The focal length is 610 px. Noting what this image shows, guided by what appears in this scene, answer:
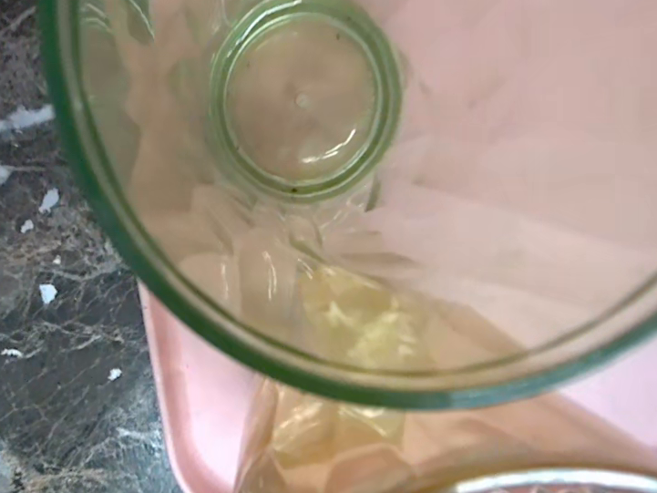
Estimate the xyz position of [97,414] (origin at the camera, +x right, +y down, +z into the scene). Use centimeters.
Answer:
(-8.5, 5.7, 21.1)

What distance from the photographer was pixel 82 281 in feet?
0.670

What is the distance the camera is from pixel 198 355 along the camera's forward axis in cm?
21.0

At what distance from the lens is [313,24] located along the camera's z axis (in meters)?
0.202

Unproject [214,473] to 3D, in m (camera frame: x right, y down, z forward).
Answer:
(-0.042, 0.077, 0.216)

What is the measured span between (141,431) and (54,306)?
54mm

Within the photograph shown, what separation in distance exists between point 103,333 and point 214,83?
9.0cm

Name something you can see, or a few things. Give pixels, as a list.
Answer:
- green tumbler [450,66]

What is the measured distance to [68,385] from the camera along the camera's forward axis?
20.8cm

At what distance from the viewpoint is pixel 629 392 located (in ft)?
0.777

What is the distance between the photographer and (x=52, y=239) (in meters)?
0.201

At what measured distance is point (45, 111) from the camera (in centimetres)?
19.5

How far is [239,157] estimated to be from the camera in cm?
20.4
